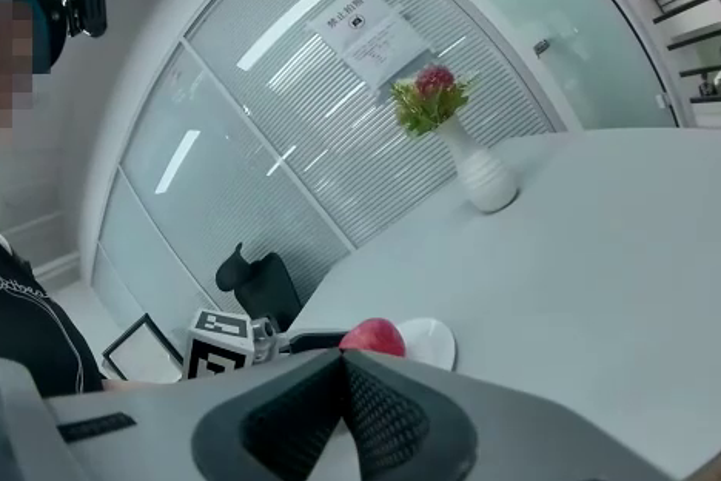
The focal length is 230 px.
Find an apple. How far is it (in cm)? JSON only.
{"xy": [375, 338], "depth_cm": 23.0}
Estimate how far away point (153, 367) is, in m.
1.048
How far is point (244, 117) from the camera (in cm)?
107.3
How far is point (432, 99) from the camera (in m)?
0.368
